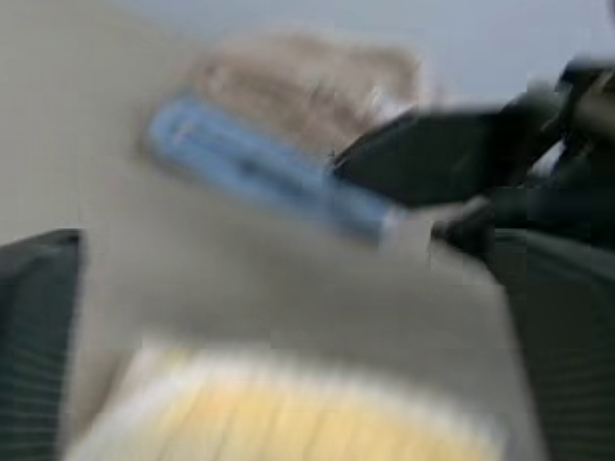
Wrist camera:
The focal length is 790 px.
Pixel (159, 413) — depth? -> Approximately 23.5 cm
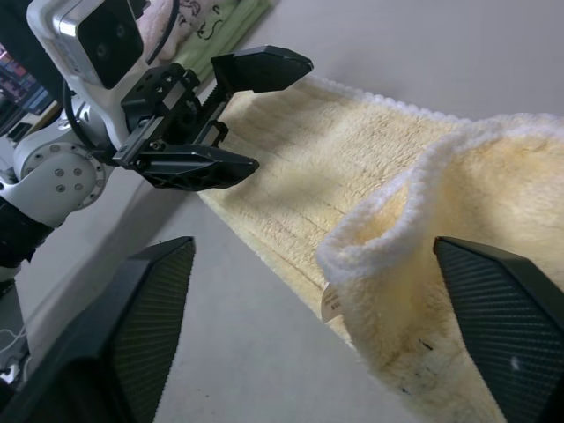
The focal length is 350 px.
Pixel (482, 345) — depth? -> Approximately 7.8 cm
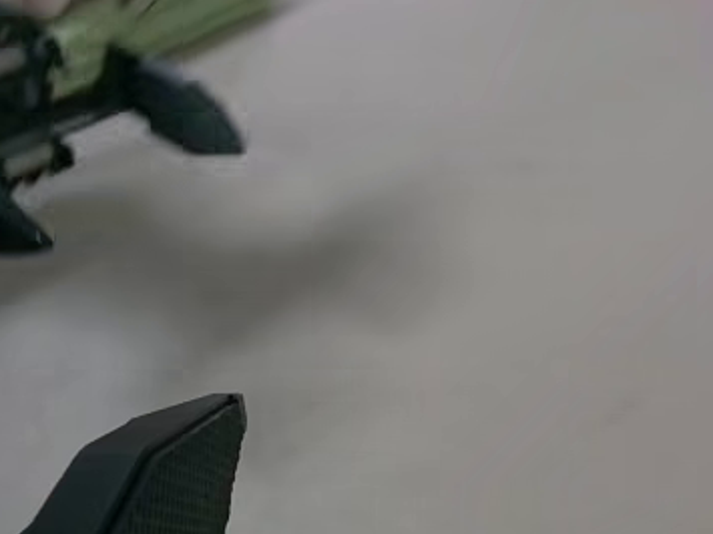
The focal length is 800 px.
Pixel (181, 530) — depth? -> Approximately 7.9 cm
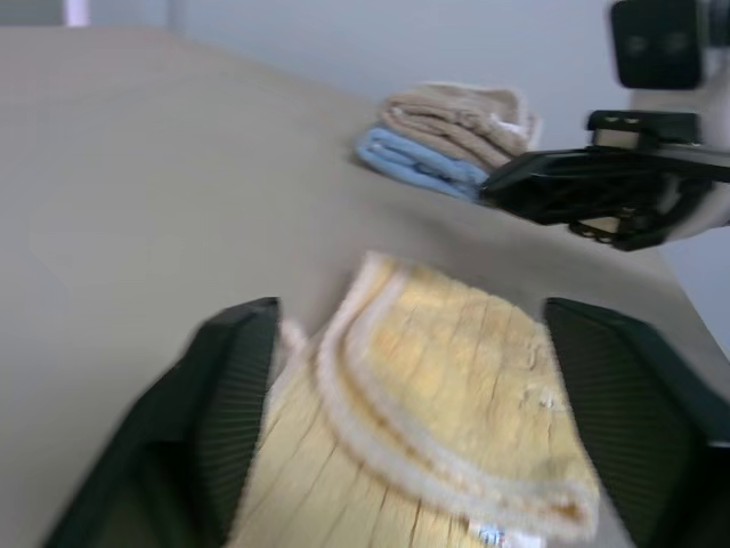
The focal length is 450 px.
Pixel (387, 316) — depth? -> Approximately 22.3 cm
